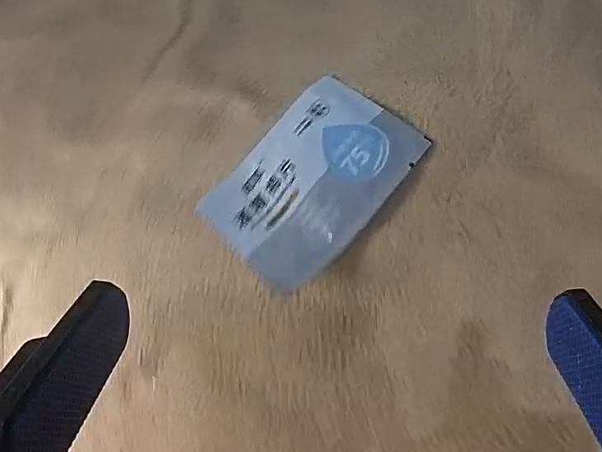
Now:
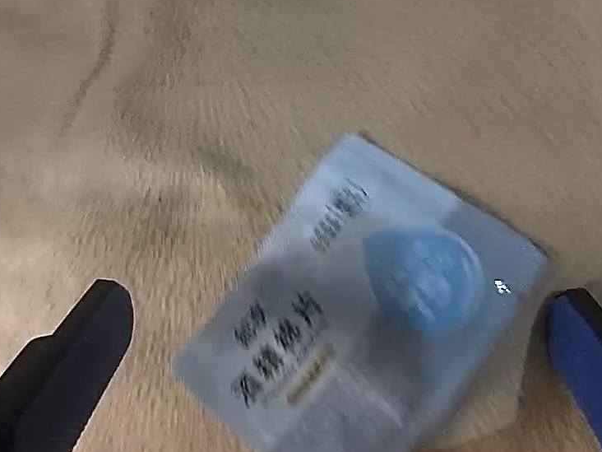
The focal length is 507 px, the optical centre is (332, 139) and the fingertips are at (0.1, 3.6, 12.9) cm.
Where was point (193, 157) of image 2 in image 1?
[233, 89]
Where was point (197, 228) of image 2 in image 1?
[229, 127]
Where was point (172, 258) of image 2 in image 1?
[212, 143]
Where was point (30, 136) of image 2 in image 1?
[121, 80]
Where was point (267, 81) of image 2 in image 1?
[284, 47]
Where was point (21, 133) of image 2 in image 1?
[114, 79]
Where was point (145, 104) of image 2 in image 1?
[206, 59]
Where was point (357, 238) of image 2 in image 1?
[319, 128]
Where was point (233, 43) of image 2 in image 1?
[266, 25]
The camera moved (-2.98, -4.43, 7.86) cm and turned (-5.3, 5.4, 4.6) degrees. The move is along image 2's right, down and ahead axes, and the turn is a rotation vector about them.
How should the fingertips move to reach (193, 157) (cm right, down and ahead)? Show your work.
Same point in image 1: (233, 89)
Lens distortion: small
Corrected for the turn = (233, 89) rotated by (5.3, -5.4, -4.6) degrees = (175, 50)
Parallax in y = 50 - 157 = -107 px
Pixels from centre = 50 - 139 = -89 px
Depth = (focal length * move down - pixels from centre * move ahead) / parallax = (507 * (-4.43) - (-89) * 7.86) / (-107) = (-2246.01 - (-699.54)) / (-107) = -1546.47 / (-107) = 14.5 cm
Right of the camera = (x - centre x) * depth / focal length = (193 - 332) * 14.5 / 507 = -4.0 cm
Down from the camera = (y - centre y) * depth / focal length = (157 - 139) * 14.5 / 507 = 0.5 cm
From the fingertips = (right, down, depth) - fingertips = (-4.0, 0.5, 14.5) - (0.1, 3.6, 12.9) = (-4.1, -3.1, 1.6) cm
Between the fingers? no
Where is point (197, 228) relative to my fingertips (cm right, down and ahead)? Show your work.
Same point in image 1: (229, 127)
Lens distortion: small
Corrected for the turn = (229, 127) rotated by (5.3, -5.4, -4.6) degrees = (175, 90)
Parallax in y = 90 - 228 = -138 px
Pixels from centre = 90 - 139 = -49 px
Depth = (focal length * move down - pixels from centre * move ahead) / parallax = (507 * (-4.43) - (-49) * 7.86) / (-138) = (-2246.01 - (-385.14)) / (-138) = -1860.87 / (-138) = 13.5 cm
Right of the camera ~ -3.7 cm
Down from the camera ~ 2.5 cm
From the fingertips = (right, down, depth) - fingertips = (-3.7, 2.5, 13.5) - (0.1, 3.6, 12.9) = (-3.8, -1.1, 0.6) cm
Between the fingers? maybe
